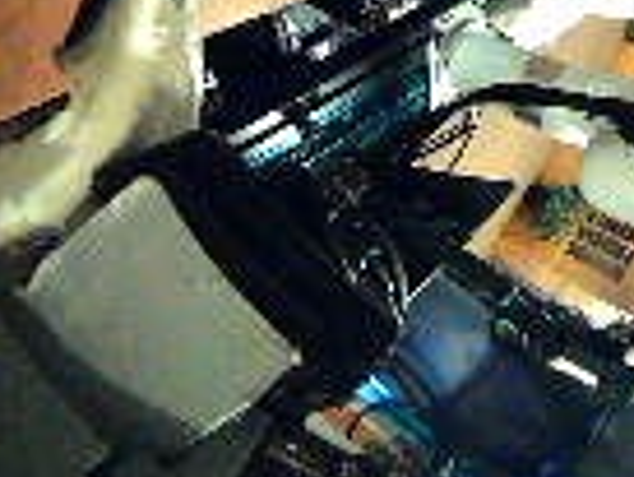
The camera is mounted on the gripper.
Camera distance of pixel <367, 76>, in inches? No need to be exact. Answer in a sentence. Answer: In this image, the depth of pixel <367, 76> is roughly 15 inches.
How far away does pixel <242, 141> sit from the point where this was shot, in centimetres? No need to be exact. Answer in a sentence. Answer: The camera sees pixel <242, 141> at a depth of 34 centimetres.
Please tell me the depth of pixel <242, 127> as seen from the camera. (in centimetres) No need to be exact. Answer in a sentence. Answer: The z-distance from the camera to pixel <242, 127> is 33 centimetres.
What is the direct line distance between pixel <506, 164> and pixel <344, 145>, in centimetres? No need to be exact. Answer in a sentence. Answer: The distance of pixel <506, 164> from pixel <344, 145> is about 340 centimetres.
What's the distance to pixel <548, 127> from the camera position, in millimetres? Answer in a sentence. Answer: The distance between the lens and pixel <548, 127> is 363 millimetres.
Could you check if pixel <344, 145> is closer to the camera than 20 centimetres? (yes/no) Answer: No
